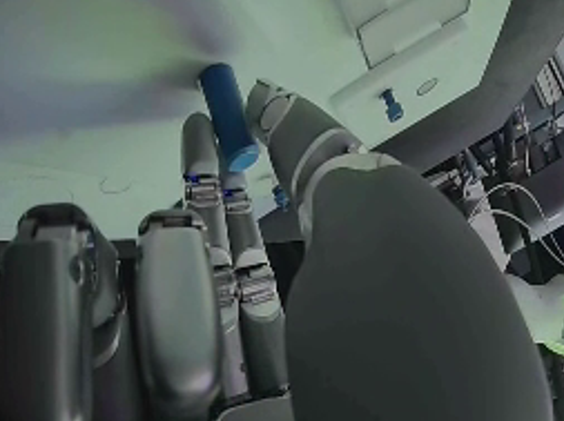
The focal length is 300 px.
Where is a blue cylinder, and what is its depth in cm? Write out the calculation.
Location: (224, 99)
Edges: (212, 65), (244, 167)
Size in the image = √((244 - 212)² + (167 - 65)²) = 107 px
True size ≈ 4.2 cm
Depth = focal length · true size / size in the image = 300 · 4.2 / 107 = 11.8 cm
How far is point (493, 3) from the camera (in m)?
0.176
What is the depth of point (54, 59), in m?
0.087
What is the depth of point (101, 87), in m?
0.113
